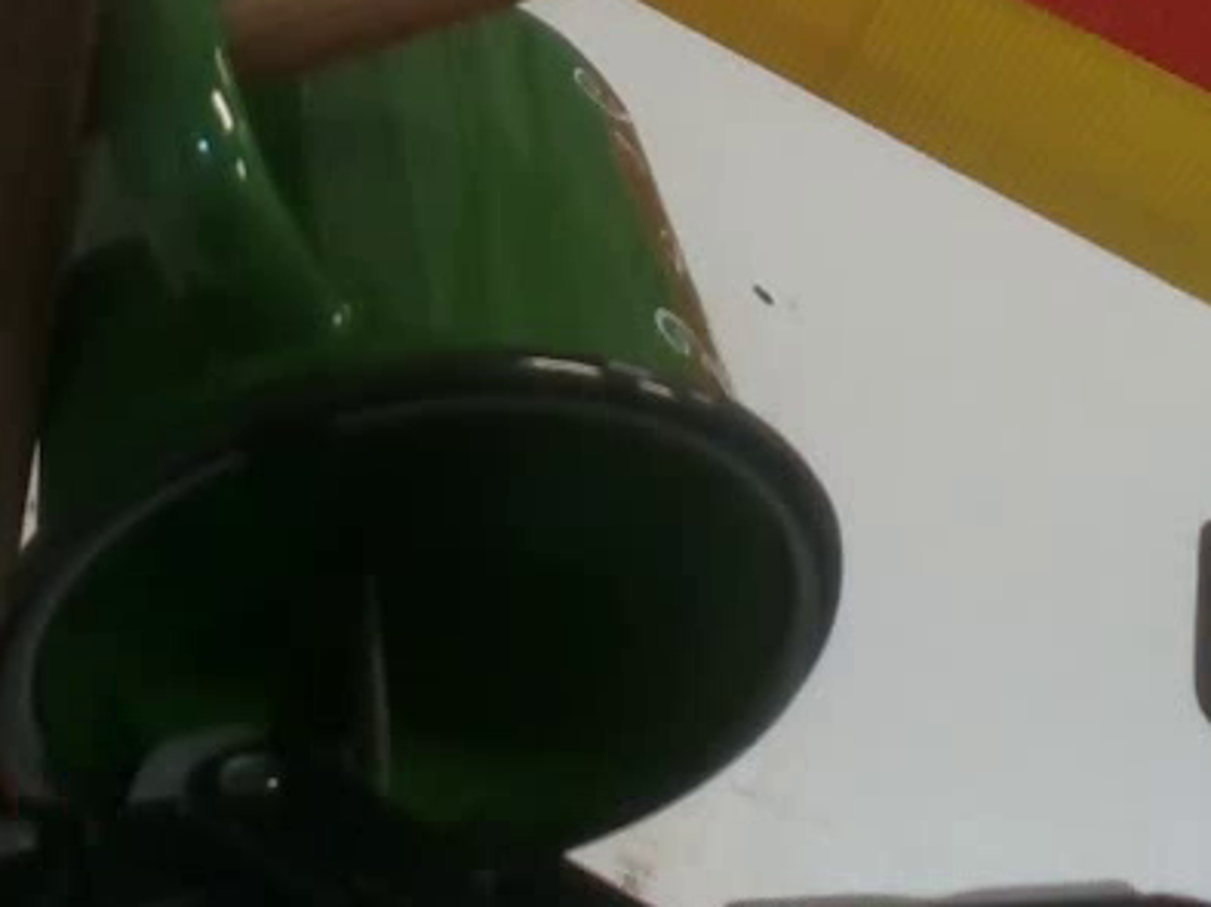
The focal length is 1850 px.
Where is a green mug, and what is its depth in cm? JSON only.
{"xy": [382, 333], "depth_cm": 17.7}
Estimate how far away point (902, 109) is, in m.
0.961
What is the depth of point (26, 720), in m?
0.191
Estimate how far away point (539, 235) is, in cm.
19.4
